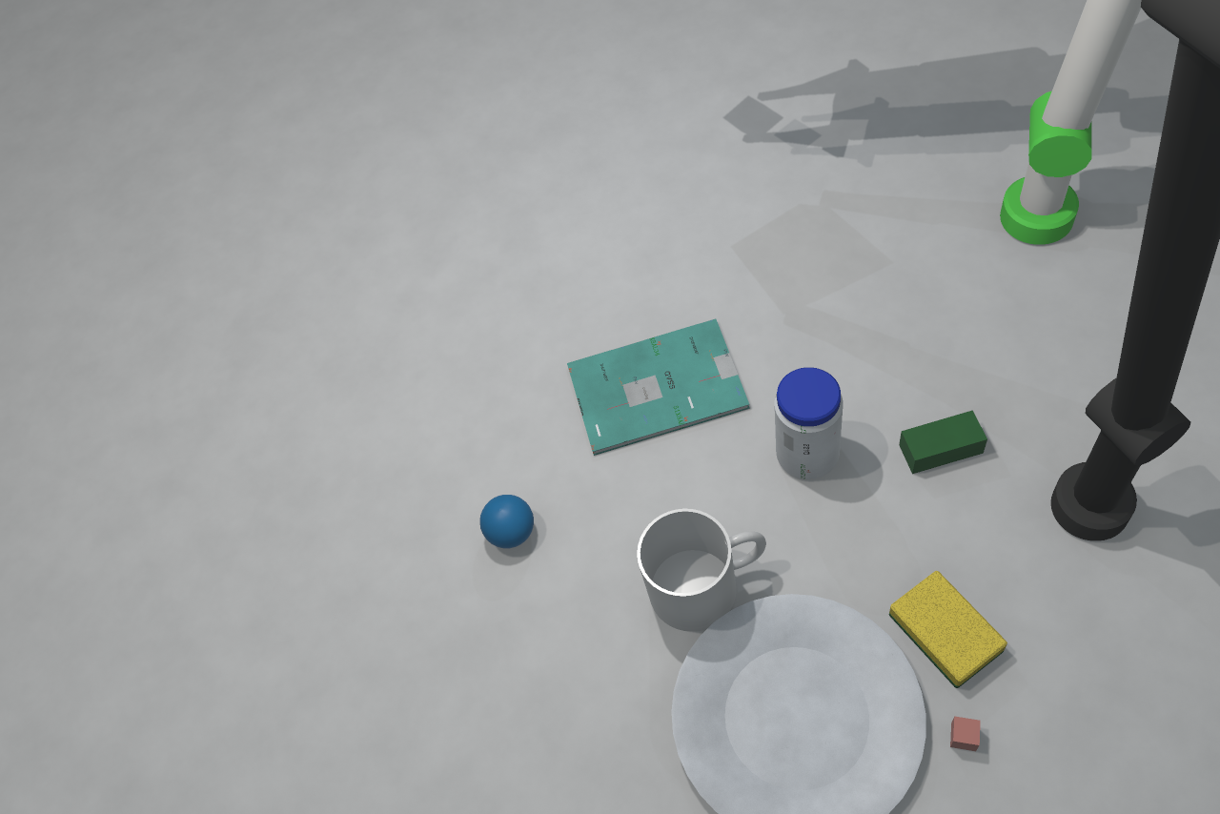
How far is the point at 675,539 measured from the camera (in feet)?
3.598

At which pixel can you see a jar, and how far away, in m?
(808,422), 1.047 m

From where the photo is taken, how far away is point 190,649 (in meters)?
1.153

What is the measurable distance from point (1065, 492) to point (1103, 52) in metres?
0.422

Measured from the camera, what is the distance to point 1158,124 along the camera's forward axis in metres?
1.324

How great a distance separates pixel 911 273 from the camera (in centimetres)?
126.5

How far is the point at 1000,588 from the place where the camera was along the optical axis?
106.0 centimetres

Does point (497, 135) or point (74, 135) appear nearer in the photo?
point (497, 135)

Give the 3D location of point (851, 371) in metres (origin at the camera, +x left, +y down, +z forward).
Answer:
(-0.269, -0.040, 1.209)

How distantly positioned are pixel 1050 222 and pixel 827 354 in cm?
29.4

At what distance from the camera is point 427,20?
1.628 metres

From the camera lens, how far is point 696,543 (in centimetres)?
110.8

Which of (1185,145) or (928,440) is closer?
(1185,145)

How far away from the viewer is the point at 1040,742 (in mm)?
982

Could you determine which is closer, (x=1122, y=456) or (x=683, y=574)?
(x=1122, y=456)

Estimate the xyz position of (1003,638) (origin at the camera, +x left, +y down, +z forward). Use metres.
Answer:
(-0.366, 0.215, 1.012)

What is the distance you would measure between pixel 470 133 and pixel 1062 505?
0.898 m

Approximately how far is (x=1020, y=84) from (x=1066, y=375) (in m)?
0.440

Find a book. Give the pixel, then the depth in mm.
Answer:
(657, 386), 1225 mm
